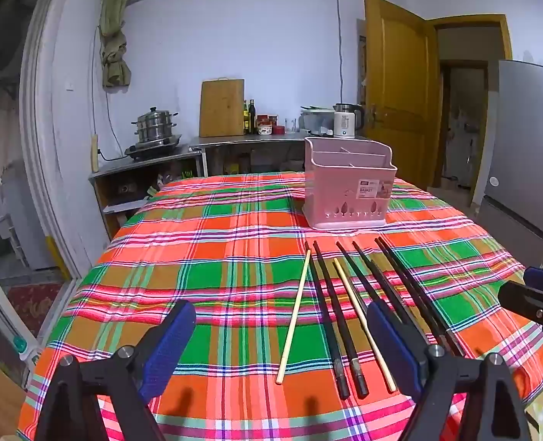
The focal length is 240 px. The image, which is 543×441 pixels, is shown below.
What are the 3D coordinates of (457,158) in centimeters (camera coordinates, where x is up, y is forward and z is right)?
(109.8, 288.6, 302.6)

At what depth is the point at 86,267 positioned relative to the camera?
1.07 metres

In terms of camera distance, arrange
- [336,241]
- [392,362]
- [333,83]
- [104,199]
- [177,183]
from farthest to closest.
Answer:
[333,83]
[104,199]
[177,183]
[336,241]
[392,362]

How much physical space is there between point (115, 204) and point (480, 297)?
1717 mm

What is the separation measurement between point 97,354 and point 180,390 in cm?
10.6

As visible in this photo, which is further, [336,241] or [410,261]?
[336,241]

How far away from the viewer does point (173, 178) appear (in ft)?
4.36

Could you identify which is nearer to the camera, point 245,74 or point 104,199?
point 104,199

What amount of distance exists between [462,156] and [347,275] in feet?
13.84

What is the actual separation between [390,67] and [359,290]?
1843mm

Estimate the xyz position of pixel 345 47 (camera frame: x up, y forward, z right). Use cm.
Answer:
(149.2, 153.5, 59.7)

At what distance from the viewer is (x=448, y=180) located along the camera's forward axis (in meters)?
2.93

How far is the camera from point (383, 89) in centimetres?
142.4

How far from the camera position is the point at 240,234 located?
0.38m

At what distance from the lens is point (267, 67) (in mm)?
1545

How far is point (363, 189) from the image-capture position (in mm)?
363

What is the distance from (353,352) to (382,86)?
1.83m

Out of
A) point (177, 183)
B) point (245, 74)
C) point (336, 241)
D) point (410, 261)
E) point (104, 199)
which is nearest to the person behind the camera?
point (410, 261)

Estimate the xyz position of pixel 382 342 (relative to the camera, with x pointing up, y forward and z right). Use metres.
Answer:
(-0.049, 0.078, 0.045)

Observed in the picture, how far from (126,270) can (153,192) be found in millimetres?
1201

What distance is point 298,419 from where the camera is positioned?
5.10 inches

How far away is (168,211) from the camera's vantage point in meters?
0.46

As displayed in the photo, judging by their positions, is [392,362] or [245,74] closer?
[392,362]
